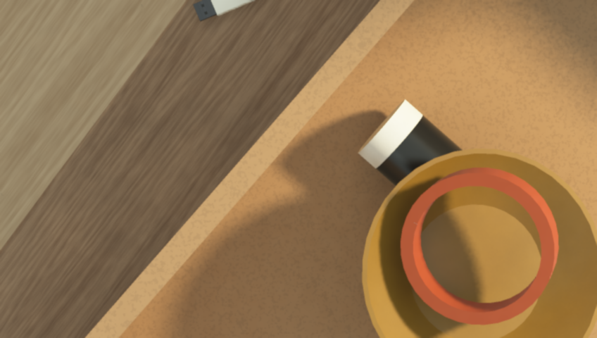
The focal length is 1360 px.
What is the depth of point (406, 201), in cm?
83.1
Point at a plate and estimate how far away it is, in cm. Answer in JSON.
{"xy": [482, 253], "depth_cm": 84.8}
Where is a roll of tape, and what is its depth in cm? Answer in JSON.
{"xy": [447, 298], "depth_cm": 82.2}
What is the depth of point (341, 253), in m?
0.902
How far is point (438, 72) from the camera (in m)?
0.897
